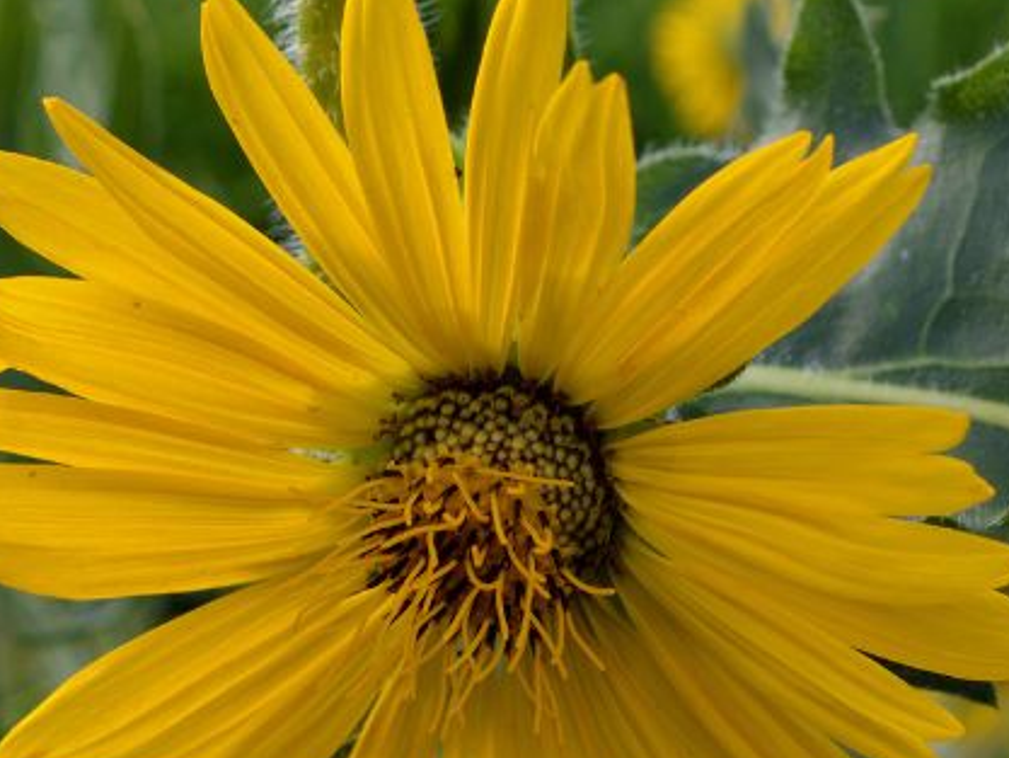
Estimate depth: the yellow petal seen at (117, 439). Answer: approximately 21.6 centimetres
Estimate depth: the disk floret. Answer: approximately 23.8 centimetres
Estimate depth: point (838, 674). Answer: approximately 21.3 centimetres
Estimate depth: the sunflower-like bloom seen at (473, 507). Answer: approximately 23.6 centimetres
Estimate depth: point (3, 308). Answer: approximately 21.2 centimetres
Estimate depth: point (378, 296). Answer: approximately 22.1 centimetres
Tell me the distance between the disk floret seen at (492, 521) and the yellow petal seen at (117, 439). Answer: approximately 3.7 centimetres
